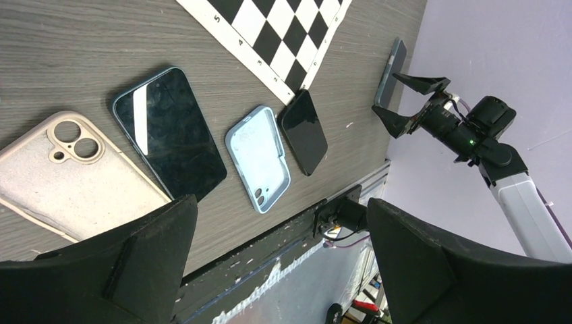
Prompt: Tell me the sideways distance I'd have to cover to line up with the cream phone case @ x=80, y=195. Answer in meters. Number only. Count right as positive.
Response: -0.162

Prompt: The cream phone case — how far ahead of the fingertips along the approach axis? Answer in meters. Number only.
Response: 0.048

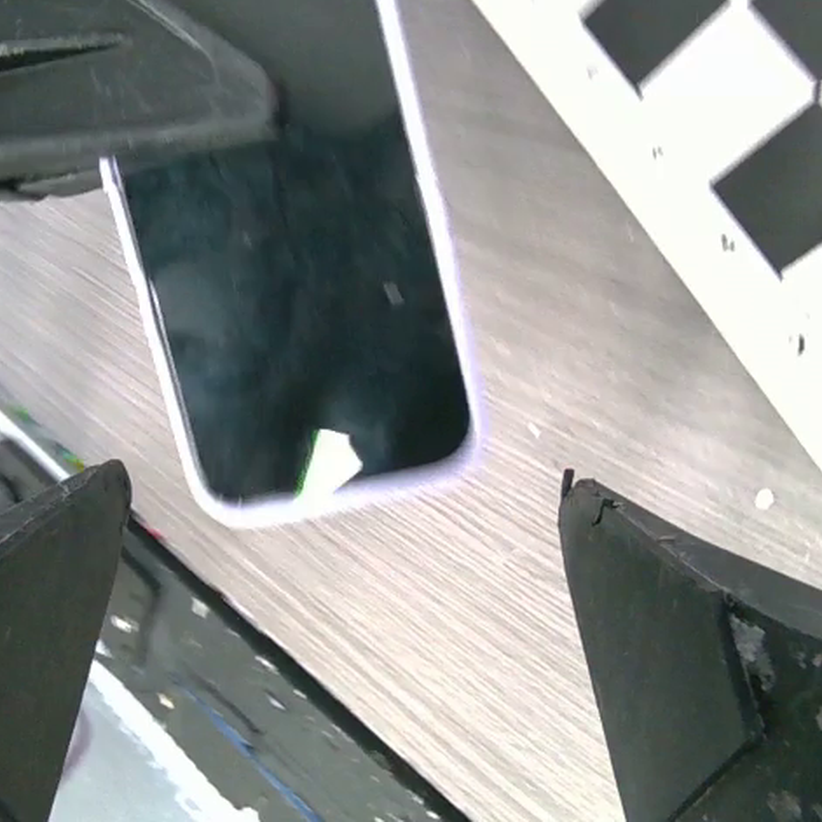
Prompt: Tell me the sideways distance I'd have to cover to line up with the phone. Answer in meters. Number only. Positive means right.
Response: -0.014

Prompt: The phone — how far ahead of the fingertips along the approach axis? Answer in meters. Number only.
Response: 0.068

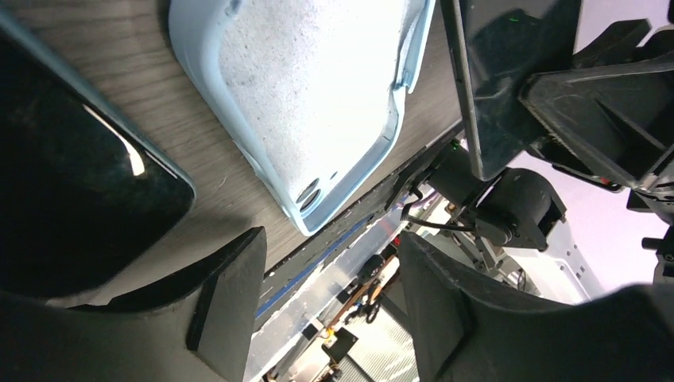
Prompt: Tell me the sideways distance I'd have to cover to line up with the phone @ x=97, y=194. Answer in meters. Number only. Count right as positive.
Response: -0.041

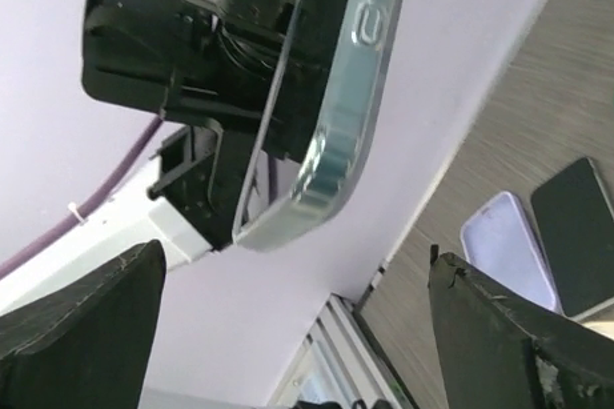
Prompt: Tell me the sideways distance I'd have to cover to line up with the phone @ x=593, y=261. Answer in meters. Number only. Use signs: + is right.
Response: 0.241

